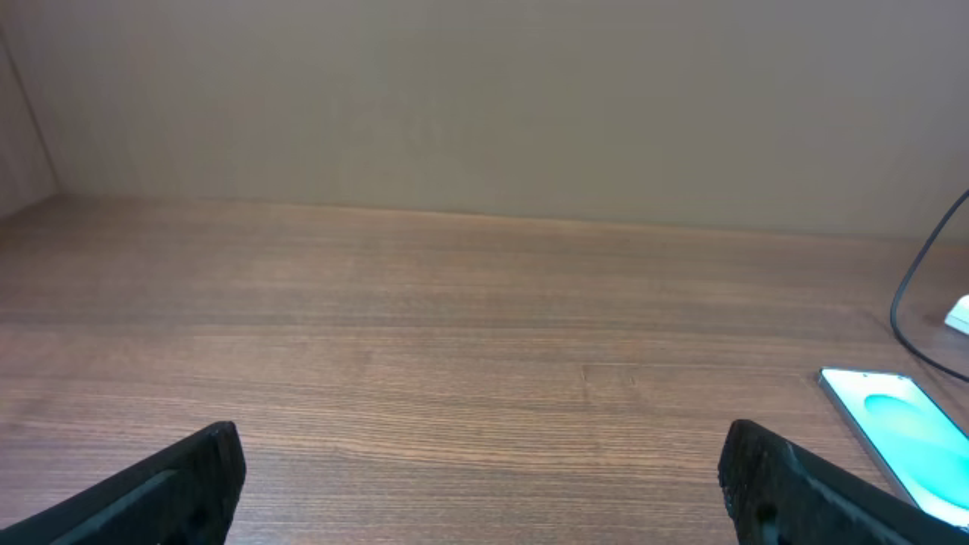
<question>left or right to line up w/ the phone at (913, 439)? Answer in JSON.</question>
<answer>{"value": "right"}</answer>
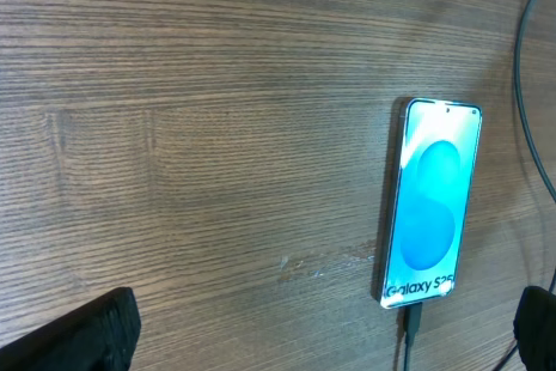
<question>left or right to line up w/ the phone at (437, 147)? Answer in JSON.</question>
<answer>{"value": "right"}</answer>
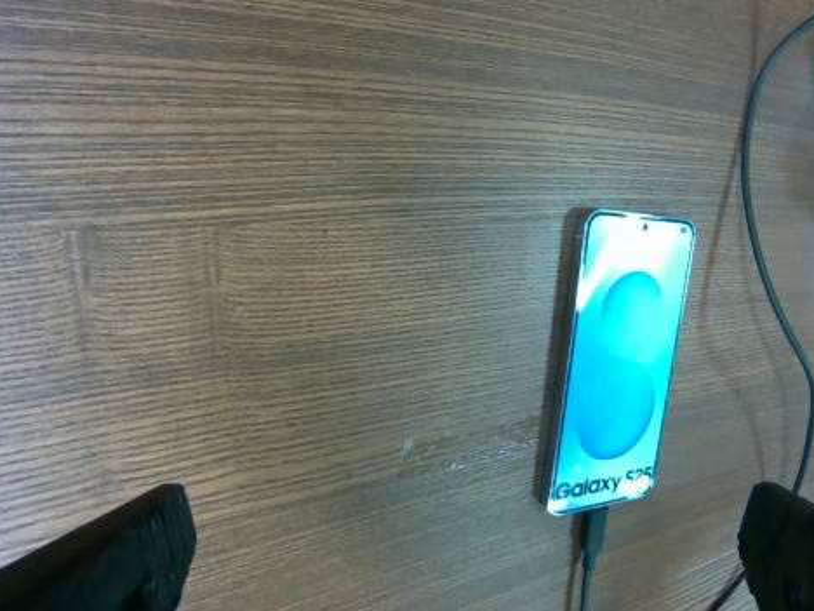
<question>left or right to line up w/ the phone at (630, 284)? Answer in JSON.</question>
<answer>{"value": "right"}</answer>
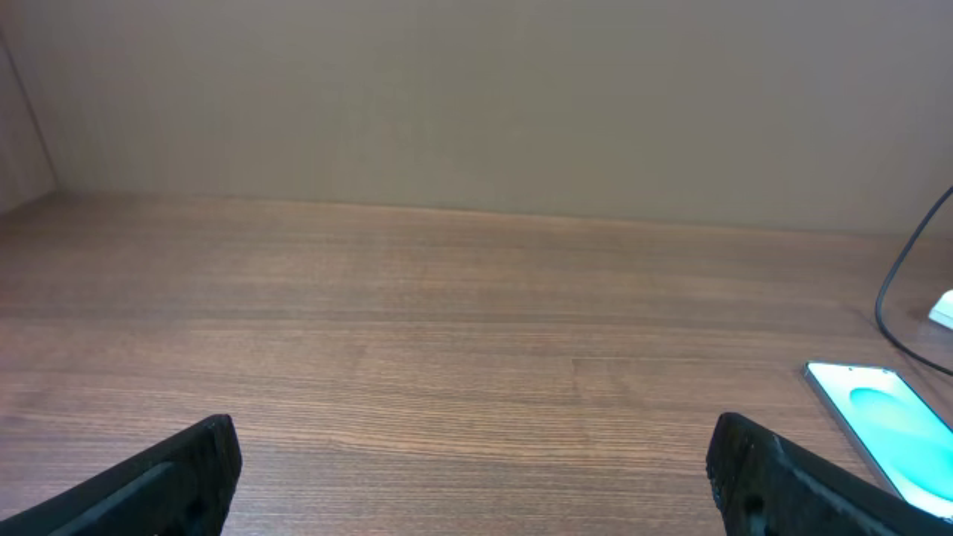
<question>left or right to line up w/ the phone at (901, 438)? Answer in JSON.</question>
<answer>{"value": "right"}</answer>
